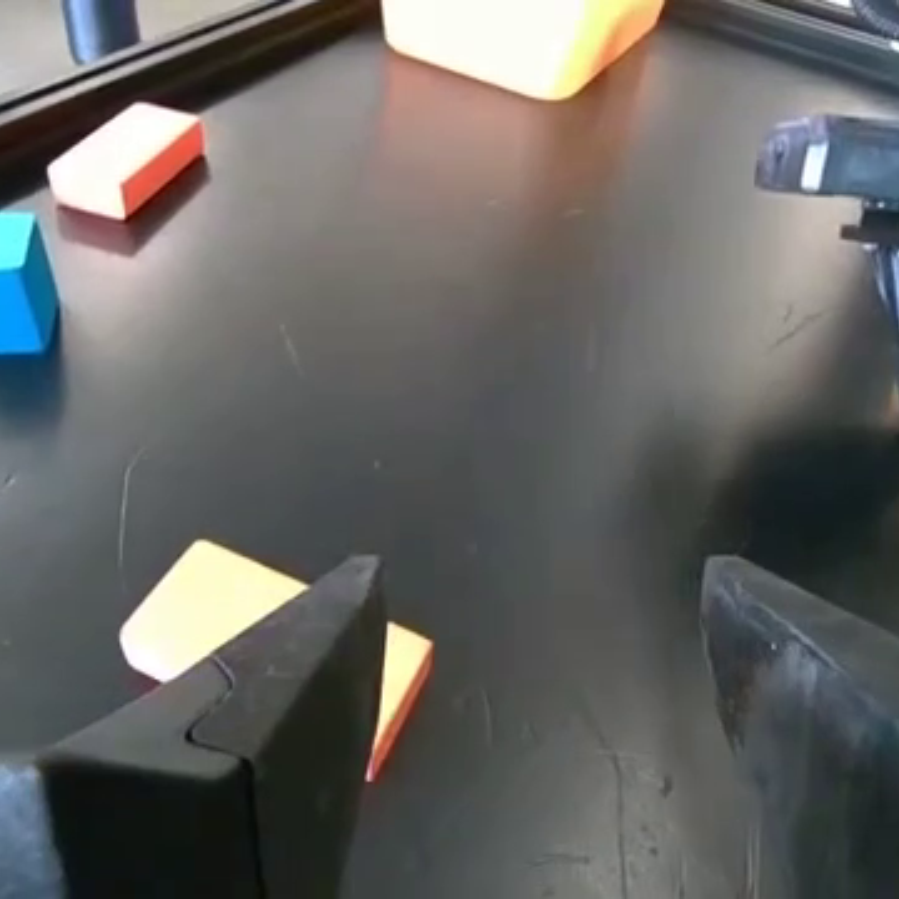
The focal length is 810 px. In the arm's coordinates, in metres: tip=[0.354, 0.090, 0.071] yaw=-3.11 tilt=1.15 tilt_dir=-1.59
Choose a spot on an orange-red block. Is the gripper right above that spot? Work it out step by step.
Orange-red block: pixel (138, 151)
Going straight down, the gripper lands at: (484, 832)
Gap right in the picture ≈ -0.133 m
Gap up in the picture ≈ 0.229 m
Picture right, in the arm's axes = (cos(yaw), sin(yaw)) = (cos(-3.11), sin(-3.11)) = (-1.000, -0.032)
Picture up, in the arm's axes = (-sin(yaw), cos(yaw)) = (0.032, -1.000)
Move = gap right × picture right + gap up × picture up = -0.133 × (-1.000, -0.032) + 0.229 × (0.032, -1.000) = (0.140, -0.225) m
Target = tip + move = (0.354, 0.090) + (0.140, -0.225) = (0.494, -0.135) m
Distance to move = √(0.140² + (-0.225)²) = 0.265 m
Lined up (within 0.02 m)? 0.265 ≥ 0.02, so no
